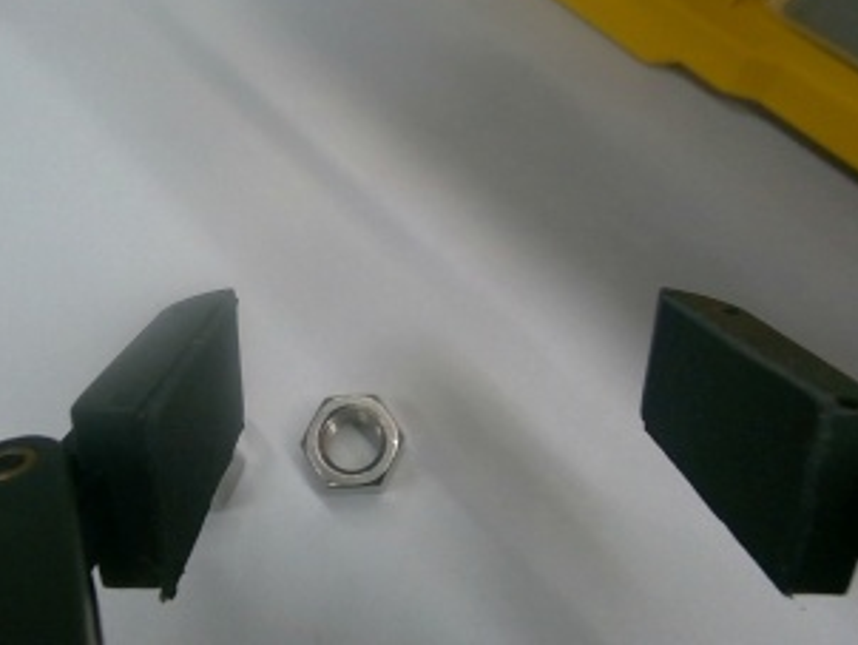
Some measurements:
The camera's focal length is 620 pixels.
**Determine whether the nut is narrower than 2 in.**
yes

